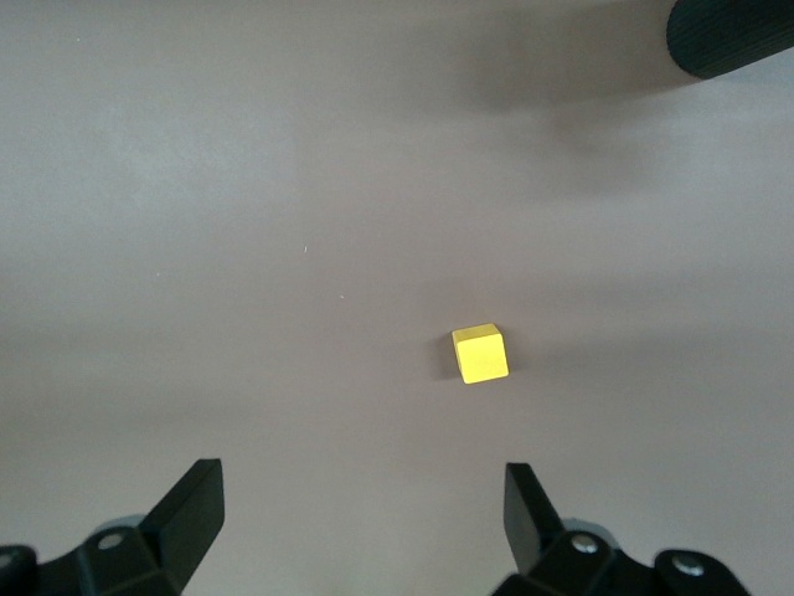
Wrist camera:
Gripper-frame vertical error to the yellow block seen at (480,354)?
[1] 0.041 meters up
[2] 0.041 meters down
[2]
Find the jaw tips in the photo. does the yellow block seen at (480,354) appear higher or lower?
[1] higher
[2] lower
[1]
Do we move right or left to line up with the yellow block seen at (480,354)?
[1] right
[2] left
[1]
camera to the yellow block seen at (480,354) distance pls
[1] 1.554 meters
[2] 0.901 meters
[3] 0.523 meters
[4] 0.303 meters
[3]
